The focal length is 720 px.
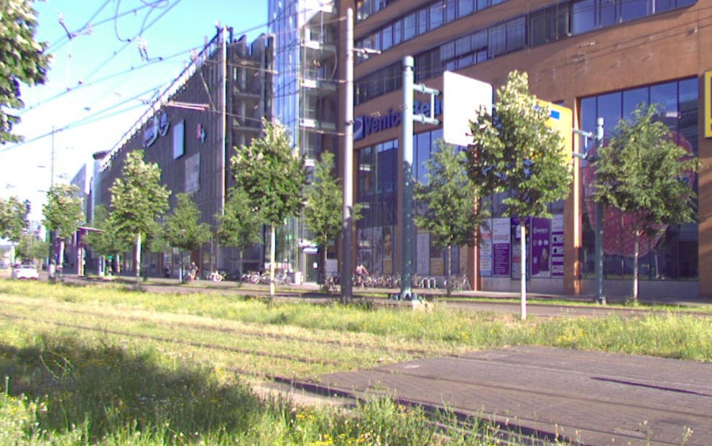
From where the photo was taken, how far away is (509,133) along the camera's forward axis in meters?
17.6

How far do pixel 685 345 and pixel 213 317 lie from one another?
14.4 meters

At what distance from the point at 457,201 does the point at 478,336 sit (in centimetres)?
1999

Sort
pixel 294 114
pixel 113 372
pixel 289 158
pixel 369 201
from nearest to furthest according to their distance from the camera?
pixel 113 372, pixel 289 158, pixel 369 201, pixel 294 114

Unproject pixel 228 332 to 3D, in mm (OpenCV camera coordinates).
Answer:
(-3118, 2672, 18320)

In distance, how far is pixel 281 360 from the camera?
1268 centimetres

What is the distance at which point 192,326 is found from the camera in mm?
19951

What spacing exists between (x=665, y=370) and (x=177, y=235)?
5047cm

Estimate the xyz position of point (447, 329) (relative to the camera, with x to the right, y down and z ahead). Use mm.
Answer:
(2305, 2542, 17477)

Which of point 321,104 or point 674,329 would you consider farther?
point 321,104

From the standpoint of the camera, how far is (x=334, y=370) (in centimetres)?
1138

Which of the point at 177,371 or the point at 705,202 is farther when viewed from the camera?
the point at 705,202

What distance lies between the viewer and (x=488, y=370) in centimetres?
1088

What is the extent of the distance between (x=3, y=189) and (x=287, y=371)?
154 ft

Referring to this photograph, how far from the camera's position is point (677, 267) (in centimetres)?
3796

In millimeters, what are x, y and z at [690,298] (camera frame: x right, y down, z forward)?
(15920, 3458, 32335)

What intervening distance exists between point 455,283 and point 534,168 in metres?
26.2

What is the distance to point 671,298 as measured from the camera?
108 ft

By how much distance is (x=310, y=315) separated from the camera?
73.3 feet

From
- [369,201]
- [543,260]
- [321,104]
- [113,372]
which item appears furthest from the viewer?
[321,104]

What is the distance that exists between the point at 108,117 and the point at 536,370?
1514 centimetres

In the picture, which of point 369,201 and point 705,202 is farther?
point 369,201

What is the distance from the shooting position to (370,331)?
1753cm
